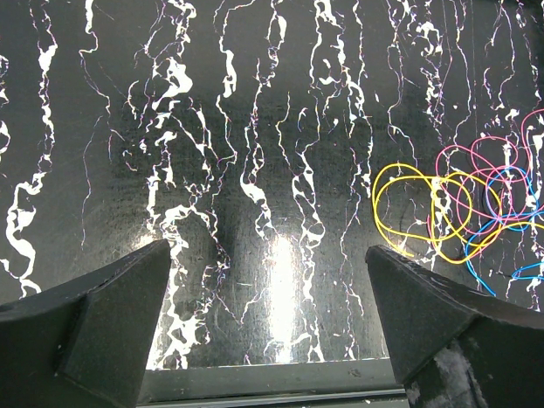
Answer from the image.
### Which lies at the greater depth: the spot at 443,190 or the spot at 134,383?
spot at 443,190

### In this picture, how far from the camera is the spot at 211,125? Measure in centimetres. Digits only.
35.5

### Report the depth value at the spot at 152,137. Measure in centimetres. Digits only.
34.3

### How far off is the spot at 374,141 from whoever took this picture? Measure in centimetres. Digits only.
38.4

### From this vantage point, how far off is the spot at 19,39? Measure in centimetres. Digits only.
33.1

